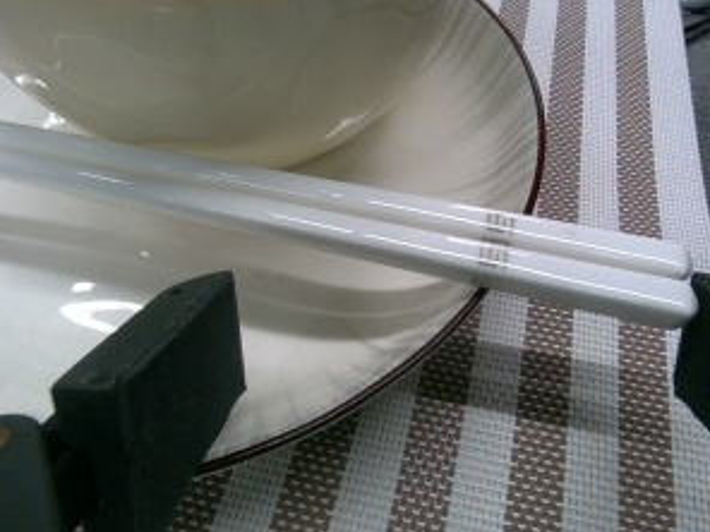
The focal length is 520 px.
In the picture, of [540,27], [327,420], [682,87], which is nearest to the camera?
[327,420]

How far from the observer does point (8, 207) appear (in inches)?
5.72

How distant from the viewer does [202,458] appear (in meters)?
0.077

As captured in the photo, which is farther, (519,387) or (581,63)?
(581,63)

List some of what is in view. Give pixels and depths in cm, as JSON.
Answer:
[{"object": "placemat", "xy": [574, 437], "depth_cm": 10.7}, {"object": "plate", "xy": [480, 113], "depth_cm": 13.9}]

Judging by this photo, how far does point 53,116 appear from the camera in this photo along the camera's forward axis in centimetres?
16.4

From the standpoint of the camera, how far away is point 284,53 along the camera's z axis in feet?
0.298

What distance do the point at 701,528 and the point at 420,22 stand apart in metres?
0.116

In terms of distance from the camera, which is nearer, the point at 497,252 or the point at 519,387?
the point at 497,252

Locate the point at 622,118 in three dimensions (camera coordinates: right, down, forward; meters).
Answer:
(0.088, -0.049, 0.163)

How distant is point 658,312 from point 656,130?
0.111 metres

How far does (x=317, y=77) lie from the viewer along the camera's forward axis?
0.099 metres

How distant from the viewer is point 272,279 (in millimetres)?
128

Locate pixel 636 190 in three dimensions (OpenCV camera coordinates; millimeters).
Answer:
(83, -22, 145)

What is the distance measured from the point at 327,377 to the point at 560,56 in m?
0.150

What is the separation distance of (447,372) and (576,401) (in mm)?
30

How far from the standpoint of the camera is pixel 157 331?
0.070 metres

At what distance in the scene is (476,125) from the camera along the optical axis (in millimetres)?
139
